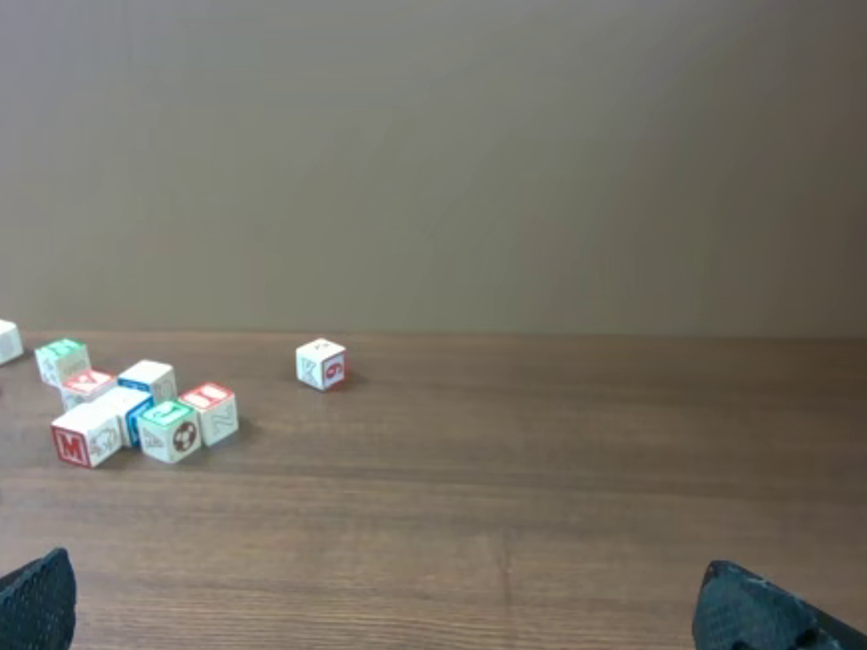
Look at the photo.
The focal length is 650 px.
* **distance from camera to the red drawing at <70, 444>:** 42.8 cm
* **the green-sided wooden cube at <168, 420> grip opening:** 3.8 cm
